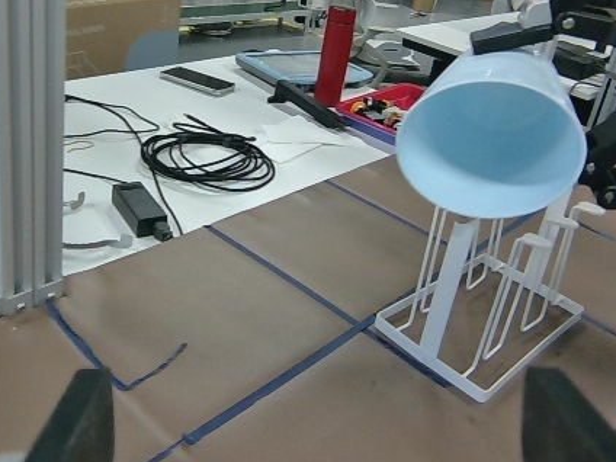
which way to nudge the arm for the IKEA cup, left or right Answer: Right
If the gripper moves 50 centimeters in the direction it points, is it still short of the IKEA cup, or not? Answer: Nope
